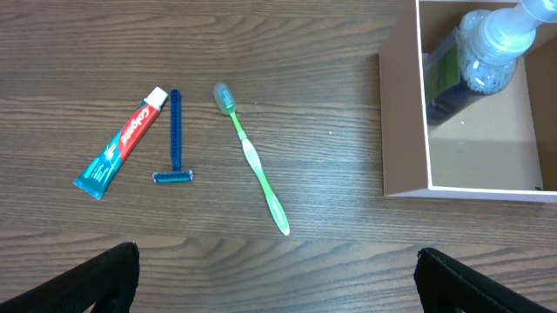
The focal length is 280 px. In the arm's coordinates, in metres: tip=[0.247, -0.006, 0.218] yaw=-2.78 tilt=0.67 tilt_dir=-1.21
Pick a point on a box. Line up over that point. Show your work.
Box: pixel (482, 156)
Going straight down, the gripper lands at: (278, 230)
Error right in the picture ~ 0.240 m
Error up in the picture ~ 0.084 m
Picture right, in the arm's axes = (cos(yaw), sin(yaw)) = (cos(-2.78), sin(-2.78)) = (-0.935, -0.354)
Picture up, in the arm's axes = (-sin(yaw), cos(yaw)) = (0.354, -0.935)
Move = error right * picture right + error up * picture up = 0.240 * (-0.935, -0.354) + 0.084 * (0.354, -0.935) = (-0.195, -0.164) m
Target = tip + move = (0.247, -0.006) + (-0.195, -0.164) = (0.052, -0.170) m
Distance to move = sqrt((-0.195)**2 + (-0.164)**2) = 0.255 m
Lined up before the move (within 0.02 m)? 0.255 >= 0.02, so no
